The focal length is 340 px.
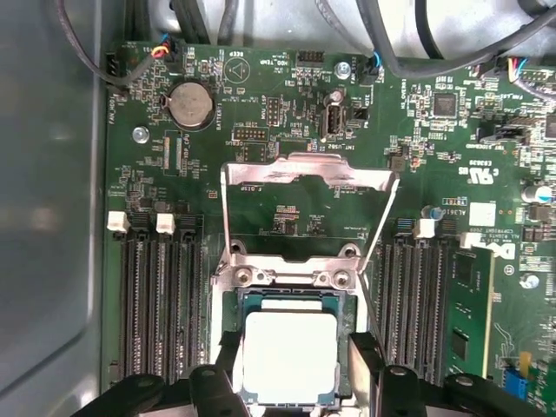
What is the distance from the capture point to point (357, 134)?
0.169 meters

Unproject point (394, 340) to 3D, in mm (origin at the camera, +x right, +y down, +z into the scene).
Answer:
(59, 64, 171)

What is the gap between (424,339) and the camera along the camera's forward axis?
170 millimetres

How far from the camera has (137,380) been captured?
99 mm

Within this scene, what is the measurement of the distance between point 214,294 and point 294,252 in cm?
4.4

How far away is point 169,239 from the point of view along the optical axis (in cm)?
16.2

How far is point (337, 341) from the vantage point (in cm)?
16.4

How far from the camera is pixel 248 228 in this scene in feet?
0.551

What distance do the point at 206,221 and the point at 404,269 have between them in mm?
100

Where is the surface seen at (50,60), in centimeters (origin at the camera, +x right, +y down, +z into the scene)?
(-8.2, -5.5, 12.3)

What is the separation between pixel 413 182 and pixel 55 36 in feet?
0.538

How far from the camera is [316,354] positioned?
0.536 ft

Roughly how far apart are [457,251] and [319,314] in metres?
0.072

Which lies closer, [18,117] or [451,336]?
[18,117]

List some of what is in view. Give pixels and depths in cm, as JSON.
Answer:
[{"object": "seated cpu", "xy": [291, 356], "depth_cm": 16.2}]

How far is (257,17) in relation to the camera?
0.179 metres
